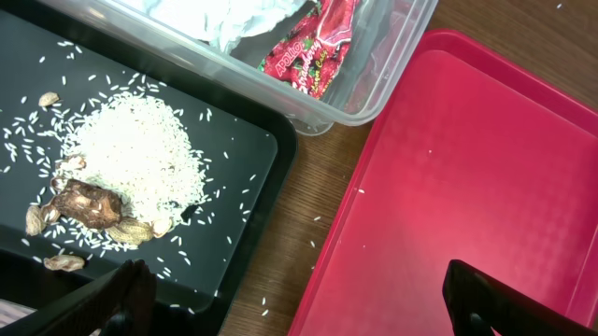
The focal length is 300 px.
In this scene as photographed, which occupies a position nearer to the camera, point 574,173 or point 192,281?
point 192,281

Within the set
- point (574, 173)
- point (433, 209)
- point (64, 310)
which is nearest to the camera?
point (64, 310)

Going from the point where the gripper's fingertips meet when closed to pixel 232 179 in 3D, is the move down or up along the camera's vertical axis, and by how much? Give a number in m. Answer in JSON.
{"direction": "up", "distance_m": 0.025}

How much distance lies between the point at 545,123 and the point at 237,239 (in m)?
0.33

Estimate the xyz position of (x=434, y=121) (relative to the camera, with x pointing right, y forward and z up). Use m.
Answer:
(0.129, 0.289, 0.045)

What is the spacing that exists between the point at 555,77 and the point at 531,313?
1.178ft

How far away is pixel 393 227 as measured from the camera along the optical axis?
0.28 meters

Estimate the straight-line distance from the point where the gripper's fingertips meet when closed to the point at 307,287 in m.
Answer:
0.18

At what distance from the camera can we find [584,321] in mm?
315

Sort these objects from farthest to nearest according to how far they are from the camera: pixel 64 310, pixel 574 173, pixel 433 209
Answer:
pixel 574 173, pixel 433 209, pixel 64 310

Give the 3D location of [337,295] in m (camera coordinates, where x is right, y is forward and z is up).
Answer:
(0.035, 0.273, -0.114)

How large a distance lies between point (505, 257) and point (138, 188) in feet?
1.15

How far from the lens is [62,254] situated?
0.23 metres

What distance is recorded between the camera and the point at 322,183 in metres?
0.27

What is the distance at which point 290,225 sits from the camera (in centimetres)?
26.7

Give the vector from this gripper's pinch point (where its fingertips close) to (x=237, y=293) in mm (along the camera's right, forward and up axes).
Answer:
(-48, 143, -64)

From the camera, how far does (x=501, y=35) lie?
0.993 ft

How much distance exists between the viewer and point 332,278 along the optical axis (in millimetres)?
272

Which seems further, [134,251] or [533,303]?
[134,251]

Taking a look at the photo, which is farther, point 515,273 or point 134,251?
point 515,273

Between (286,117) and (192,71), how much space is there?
0.08 metres

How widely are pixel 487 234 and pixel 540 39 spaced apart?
0.21 m

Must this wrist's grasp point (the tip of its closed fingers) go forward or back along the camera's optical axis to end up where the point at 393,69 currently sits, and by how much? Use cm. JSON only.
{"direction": "forward", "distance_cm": 7.5}

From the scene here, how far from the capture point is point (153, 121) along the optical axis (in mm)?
240

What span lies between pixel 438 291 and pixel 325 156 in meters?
0.17

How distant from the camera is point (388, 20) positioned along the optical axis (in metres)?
0.27

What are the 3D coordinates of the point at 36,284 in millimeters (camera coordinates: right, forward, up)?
(-188, 215, -82)
